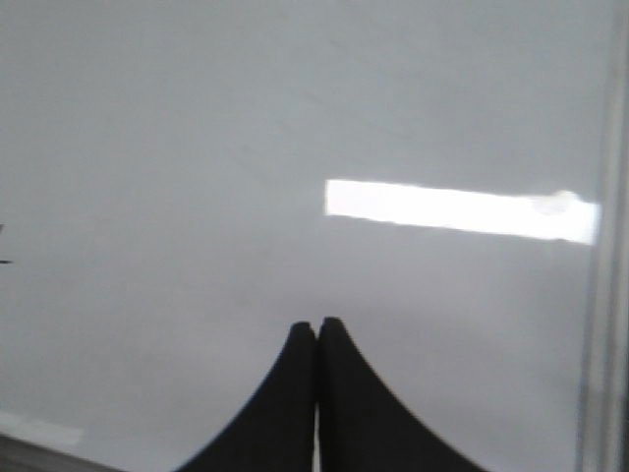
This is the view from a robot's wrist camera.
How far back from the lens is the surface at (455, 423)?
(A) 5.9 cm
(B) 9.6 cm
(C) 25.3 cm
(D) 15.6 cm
C
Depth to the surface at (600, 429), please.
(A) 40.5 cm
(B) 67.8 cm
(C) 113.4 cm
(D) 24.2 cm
D
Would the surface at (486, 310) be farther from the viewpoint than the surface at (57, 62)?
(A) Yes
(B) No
B
